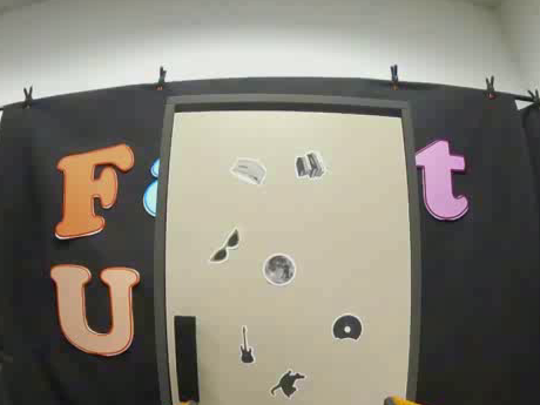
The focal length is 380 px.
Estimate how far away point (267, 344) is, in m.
0.504
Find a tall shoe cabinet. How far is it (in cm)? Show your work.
Pixel: (287, 312)
Edges: (157, 317), (418, 317)
Apparent span = 418 − 157 = 261 px
Actual span ≈ 36.3 cm
Distance from the camera = focal length × actual span / apparent span = 380 × 36.3 / 261 = 52.9 cm
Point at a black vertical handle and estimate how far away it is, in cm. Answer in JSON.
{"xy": [186, 357], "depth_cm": 47.3}
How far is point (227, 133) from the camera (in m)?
0.526
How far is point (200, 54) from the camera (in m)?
1.489
